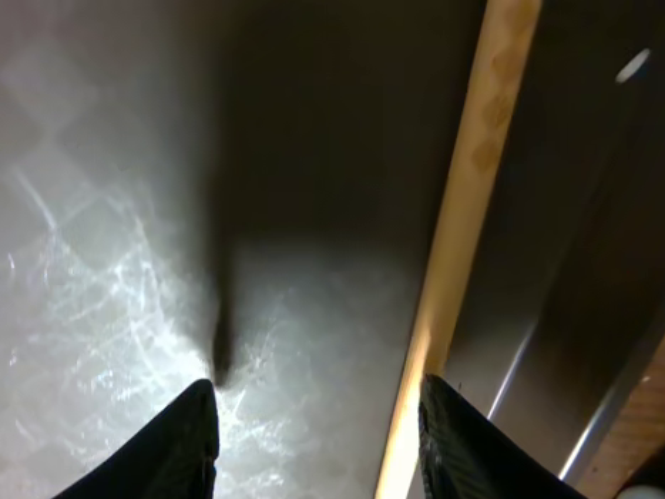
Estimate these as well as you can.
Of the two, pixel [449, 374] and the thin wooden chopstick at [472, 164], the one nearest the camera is the thin wooden chopstick at [472, 164].
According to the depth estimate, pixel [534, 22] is 0.077 metres from the camera.
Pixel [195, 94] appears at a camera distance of 0.078 metres.
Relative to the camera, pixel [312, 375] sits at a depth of 0.104 metres.
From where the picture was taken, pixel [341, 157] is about 0.085 metres away.
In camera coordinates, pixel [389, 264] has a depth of 0.095 metres.
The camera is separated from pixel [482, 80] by 0.080 metres.
